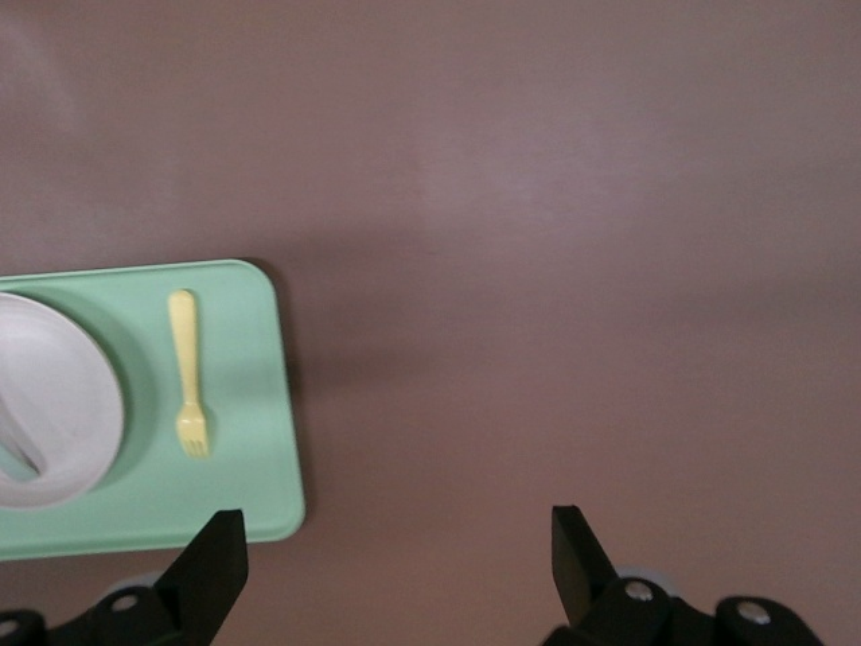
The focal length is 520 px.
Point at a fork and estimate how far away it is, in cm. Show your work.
Location: (180, 303)
Endpoints: (179, 290), (194, 457)
Size in the image = √((194 − 179)² + (457 − 290)²) = 168 px
Actual size ≈ 15.5 cm
Depth = focal length × actual size / size in the image = 520 × 15.5 / 168 = 48.0 cm
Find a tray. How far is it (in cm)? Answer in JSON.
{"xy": [156, 497], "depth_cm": 48.7}
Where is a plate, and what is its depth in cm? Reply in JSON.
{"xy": [61, 396], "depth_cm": 46.3}
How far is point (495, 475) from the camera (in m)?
0.49
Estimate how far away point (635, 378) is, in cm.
47.0
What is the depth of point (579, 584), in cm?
12.0
